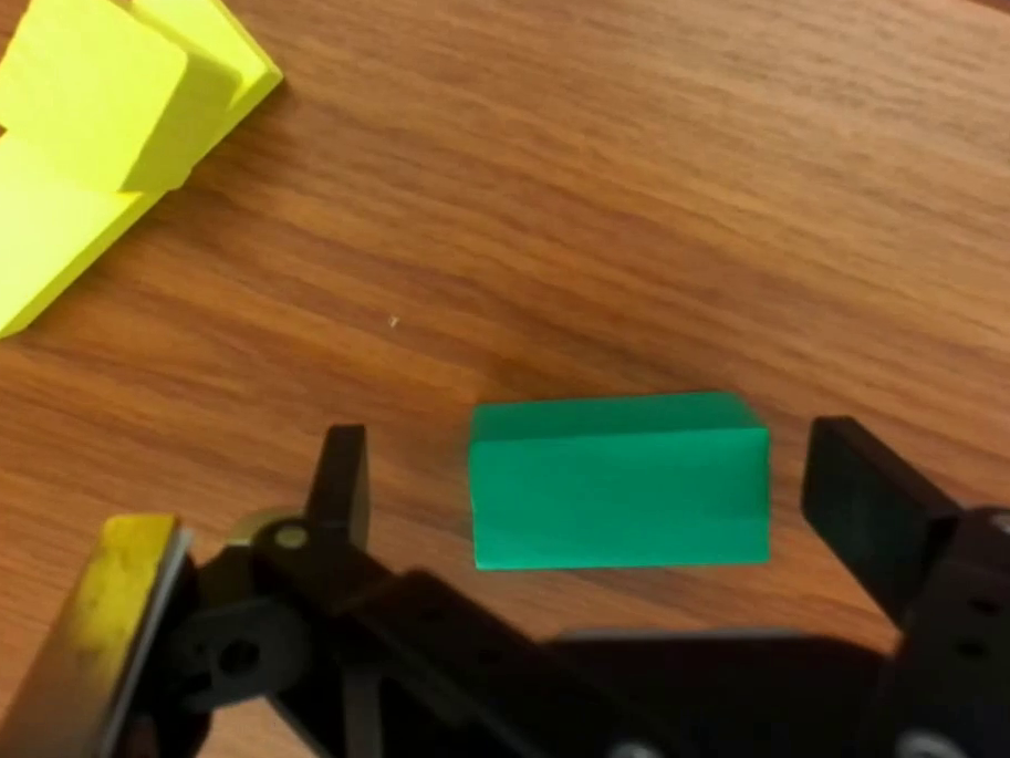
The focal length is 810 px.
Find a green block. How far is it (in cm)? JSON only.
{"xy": [616, 483], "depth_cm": 15.2}
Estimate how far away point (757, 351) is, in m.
0.184
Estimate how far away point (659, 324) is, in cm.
18.5
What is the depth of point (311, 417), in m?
0.196
